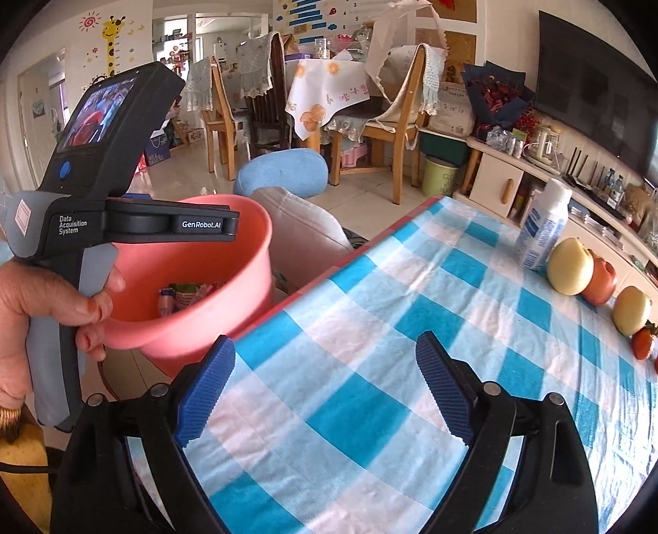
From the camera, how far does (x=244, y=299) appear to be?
201 mm

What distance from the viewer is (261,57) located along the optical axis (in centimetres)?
89.9

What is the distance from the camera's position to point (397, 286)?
0.257 m

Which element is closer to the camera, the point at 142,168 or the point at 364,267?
the point at 364,267

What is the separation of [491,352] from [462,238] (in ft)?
0.620

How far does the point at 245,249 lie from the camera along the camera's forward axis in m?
0.323

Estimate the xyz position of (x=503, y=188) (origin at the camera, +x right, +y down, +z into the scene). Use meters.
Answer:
(0.904, -0.405, 1.044)

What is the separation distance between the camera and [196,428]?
0.066 metres

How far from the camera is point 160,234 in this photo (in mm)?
109

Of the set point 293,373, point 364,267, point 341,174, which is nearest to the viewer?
point 293,373

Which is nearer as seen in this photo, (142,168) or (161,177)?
(161,177)

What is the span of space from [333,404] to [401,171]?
4.225ft

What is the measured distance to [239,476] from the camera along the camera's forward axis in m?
0.118

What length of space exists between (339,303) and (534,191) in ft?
4.177

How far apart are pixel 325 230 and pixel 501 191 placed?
3.989 feet

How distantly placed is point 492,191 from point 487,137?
0.948 feet

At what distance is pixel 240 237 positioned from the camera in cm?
31.4

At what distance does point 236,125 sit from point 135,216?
5.402 feet

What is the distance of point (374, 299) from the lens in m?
0.244

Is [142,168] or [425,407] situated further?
[142,168]

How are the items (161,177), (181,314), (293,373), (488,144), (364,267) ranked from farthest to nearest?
1. (161,177)
2. (488,144)
3. (364,267)
4. (293,373)
5. (181,314)

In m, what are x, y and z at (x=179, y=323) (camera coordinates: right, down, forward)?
(-0.105, 0.040, 0.153)

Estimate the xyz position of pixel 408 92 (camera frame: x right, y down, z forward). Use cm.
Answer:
(37.8, -82.3, 95.1)
